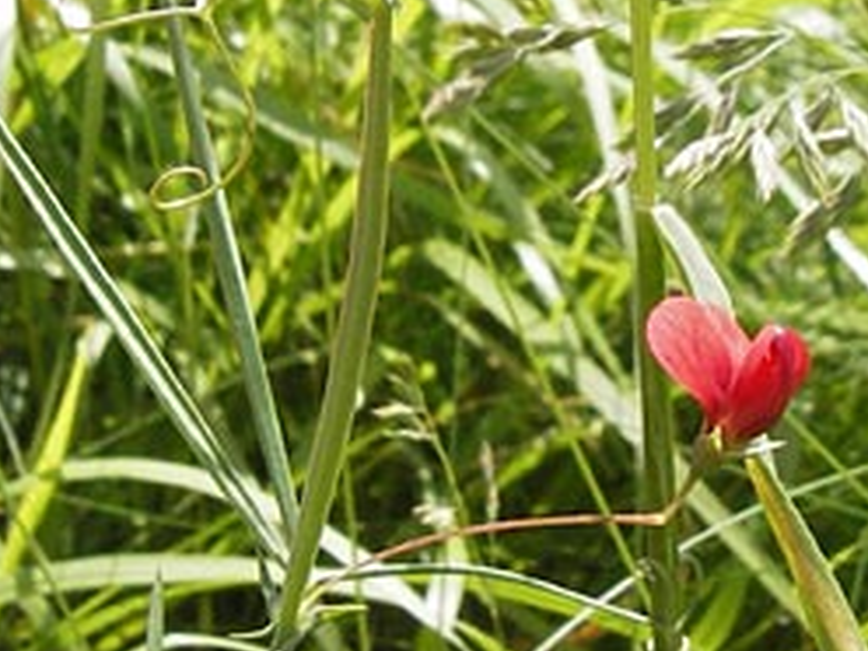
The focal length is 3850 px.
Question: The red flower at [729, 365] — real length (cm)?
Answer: 1.6 centimeters or so.

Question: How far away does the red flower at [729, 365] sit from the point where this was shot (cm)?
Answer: That's 37.3 centimeters.

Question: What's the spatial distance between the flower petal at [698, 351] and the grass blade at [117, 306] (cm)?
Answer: About 6.4 centimeters apart.

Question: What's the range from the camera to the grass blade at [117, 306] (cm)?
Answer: Looks like 39.8 centimeters.

